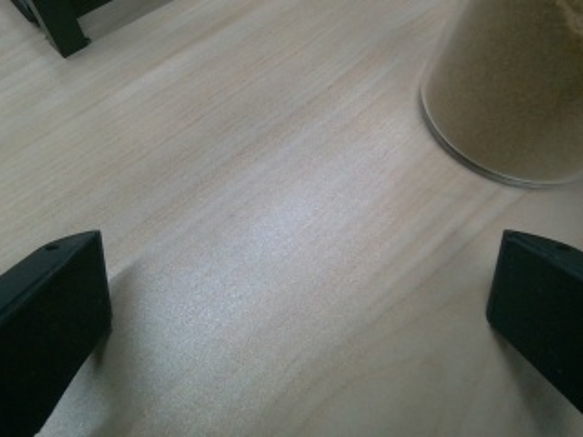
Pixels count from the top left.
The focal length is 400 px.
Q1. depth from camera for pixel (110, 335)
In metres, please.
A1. 0.102 metres

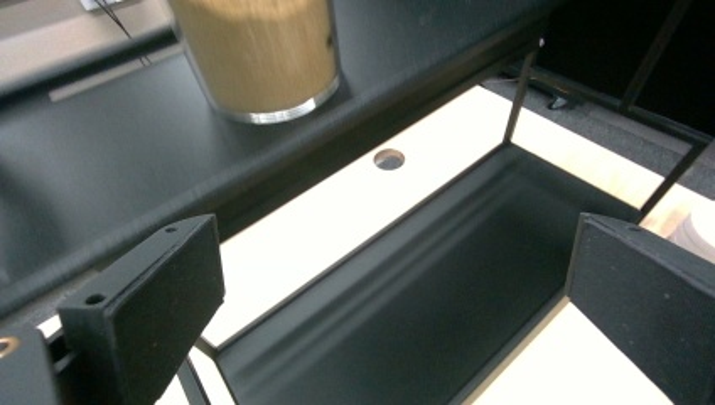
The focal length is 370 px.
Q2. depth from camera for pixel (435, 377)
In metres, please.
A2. 0.359 metres

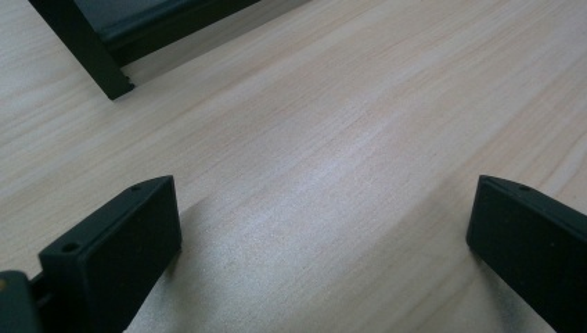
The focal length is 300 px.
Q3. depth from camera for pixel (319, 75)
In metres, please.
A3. 0.175 metres

